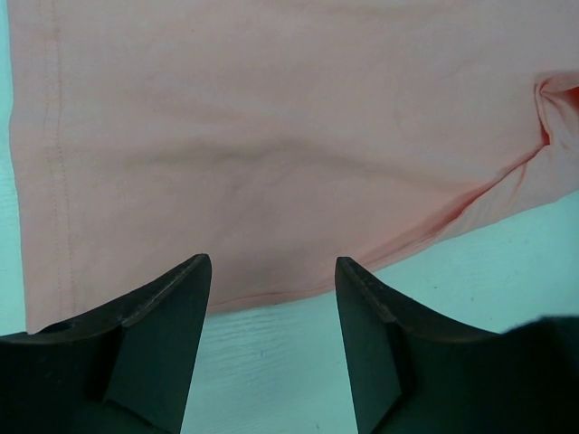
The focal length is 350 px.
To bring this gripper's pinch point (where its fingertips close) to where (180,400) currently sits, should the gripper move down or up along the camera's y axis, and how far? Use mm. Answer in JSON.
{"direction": "down", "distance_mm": 40}

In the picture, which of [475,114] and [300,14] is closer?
[300,14]

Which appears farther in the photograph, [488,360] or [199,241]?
[199,241]

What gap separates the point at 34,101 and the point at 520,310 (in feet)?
1.235

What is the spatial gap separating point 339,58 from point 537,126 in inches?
7.31

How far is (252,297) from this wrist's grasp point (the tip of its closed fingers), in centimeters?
8.8

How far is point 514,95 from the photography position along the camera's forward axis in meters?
0.293

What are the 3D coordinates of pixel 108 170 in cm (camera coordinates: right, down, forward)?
(-10.5, -3.1, 20.7)

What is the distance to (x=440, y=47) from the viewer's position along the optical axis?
27.5cm

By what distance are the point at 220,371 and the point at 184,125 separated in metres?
0.156

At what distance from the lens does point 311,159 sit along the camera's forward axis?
0.243 meters

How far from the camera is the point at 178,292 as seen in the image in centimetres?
10.7

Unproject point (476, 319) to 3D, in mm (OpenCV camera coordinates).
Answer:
(150, 77, 277)

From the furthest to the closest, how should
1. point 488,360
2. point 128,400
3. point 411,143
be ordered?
point 411,143
point 128,400
point 488,360

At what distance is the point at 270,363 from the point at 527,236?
0.237m

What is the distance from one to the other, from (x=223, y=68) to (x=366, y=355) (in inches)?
7.82

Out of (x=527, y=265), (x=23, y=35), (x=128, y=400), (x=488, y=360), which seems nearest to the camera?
(x=488, y=360)

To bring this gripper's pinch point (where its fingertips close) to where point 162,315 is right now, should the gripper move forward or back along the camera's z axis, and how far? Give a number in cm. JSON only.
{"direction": "back", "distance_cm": 5.7}

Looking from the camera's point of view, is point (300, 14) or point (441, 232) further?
point (441, 232)

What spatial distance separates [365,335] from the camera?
0.101 metres

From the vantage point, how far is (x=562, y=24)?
0.310m

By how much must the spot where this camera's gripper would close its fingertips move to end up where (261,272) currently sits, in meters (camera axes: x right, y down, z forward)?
(-0.011, 0.016, 0.081)

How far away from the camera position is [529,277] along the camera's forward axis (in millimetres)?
293

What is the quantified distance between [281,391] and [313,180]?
0.468 ft

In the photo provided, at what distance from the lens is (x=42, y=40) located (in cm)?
20.1

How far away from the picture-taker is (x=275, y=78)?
23.8cm

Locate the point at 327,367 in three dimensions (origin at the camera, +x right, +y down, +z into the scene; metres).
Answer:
(0.028, 0.100, 0.243)
